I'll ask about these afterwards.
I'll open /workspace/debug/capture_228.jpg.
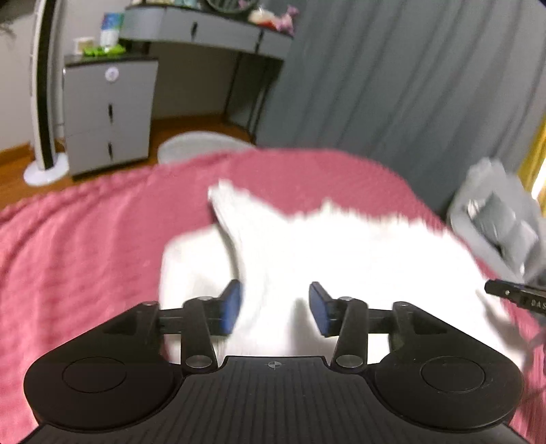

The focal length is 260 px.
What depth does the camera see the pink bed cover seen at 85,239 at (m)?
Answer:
0.164 metres
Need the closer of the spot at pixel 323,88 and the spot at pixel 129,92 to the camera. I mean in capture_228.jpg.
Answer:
the spot at pixel 129,92
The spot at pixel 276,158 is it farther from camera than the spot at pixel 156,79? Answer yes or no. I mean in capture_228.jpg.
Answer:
no
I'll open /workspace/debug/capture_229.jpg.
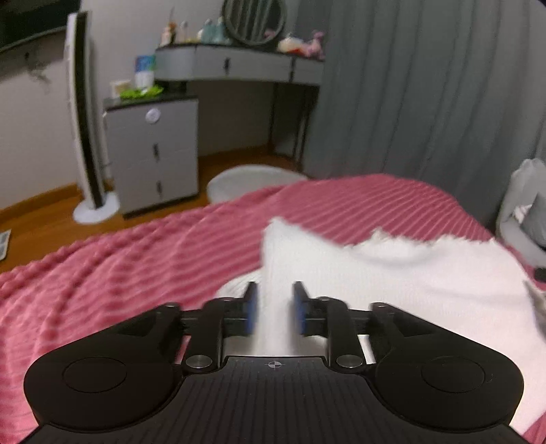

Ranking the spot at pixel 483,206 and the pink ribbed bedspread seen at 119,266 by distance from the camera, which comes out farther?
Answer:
the spot at pixel 483,206
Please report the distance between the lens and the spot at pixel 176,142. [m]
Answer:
0.969 metres
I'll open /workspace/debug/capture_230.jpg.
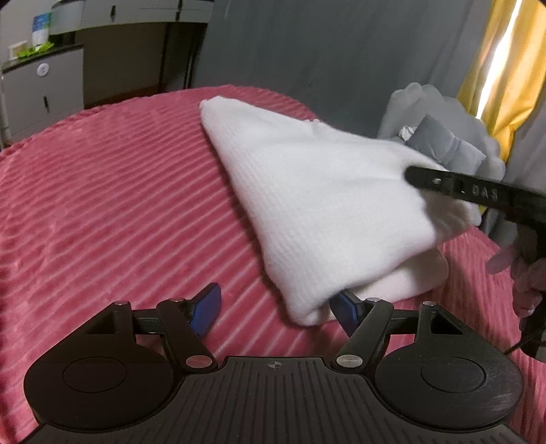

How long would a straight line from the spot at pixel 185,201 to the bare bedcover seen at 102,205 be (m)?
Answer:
0.077 metres
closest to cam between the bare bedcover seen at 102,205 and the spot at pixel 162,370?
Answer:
the spot at pixel 162,370
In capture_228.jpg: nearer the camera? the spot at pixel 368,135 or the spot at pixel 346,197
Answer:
the spot at pixel 346,197
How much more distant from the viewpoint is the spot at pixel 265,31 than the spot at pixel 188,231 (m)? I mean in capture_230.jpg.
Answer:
0.764 metres
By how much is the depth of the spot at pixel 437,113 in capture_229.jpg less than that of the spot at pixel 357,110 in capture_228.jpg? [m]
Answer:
0.207 metres
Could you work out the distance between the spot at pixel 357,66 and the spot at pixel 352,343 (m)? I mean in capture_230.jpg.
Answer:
1.129 metres
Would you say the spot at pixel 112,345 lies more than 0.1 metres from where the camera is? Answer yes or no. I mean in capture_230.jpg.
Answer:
no
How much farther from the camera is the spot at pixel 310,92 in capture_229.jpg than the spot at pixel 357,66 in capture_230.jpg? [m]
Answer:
0.460 metres
